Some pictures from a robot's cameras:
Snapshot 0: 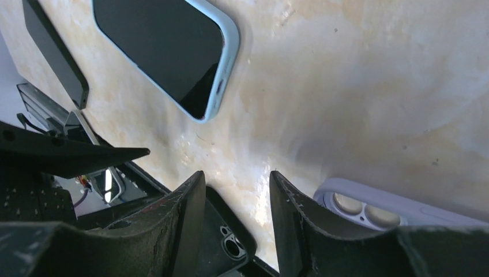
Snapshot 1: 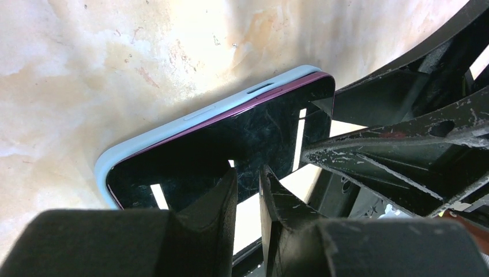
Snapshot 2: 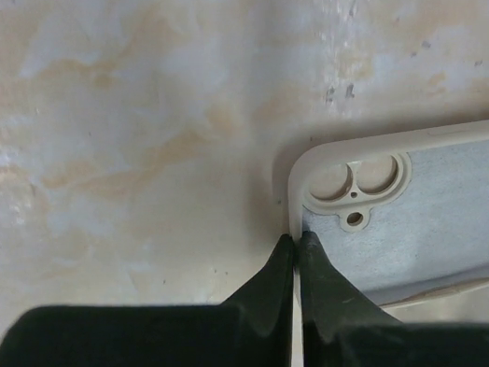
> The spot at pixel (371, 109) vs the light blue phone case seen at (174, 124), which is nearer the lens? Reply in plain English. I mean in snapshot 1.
The light blue phone case seen at (174, 124), by the look of it.
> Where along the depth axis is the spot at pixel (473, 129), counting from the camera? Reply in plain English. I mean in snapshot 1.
It's 3.8 inches away.
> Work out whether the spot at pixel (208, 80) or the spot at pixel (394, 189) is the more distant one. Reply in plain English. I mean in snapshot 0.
Probably the spot at pixel (208, 80).
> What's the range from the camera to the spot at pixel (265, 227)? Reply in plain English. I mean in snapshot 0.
7.6 inches from the camera.
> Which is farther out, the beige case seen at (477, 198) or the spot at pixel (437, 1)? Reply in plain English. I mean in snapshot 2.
The beige case seen at (477, 198) lies farther out.
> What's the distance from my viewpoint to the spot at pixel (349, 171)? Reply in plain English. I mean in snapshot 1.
Maybe 6.3 inches.
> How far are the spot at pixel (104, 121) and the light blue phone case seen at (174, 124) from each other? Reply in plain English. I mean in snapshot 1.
Best guess: 1.2 inches.
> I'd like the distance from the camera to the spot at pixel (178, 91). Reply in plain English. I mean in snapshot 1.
Approximately 5.0 inches.
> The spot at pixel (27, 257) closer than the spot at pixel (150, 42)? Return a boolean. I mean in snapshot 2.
false
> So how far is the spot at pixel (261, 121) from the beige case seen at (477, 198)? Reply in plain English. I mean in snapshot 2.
I get 3.8 inches.
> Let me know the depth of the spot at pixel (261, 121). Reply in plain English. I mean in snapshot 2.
Estimated at 5.0 inches.
